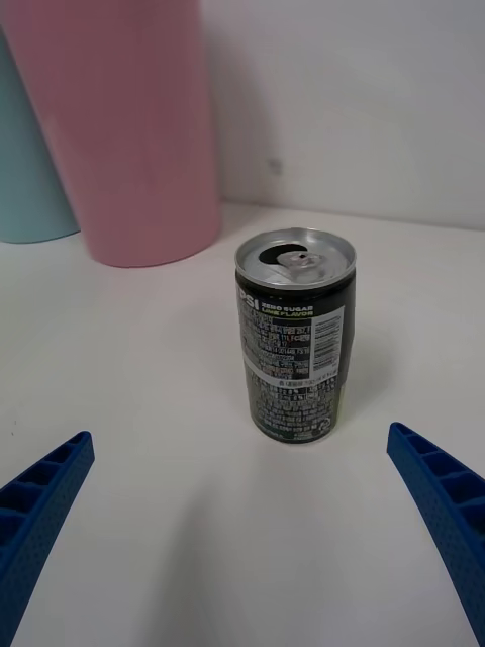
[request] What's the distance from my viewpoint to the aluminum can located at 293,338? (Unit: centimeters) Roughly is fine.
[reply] 17 cm
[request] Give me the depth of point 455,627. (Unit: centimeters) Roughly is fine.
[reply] 15 cm
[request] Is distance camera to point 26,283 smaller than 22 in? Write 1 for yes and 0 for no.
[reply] 1
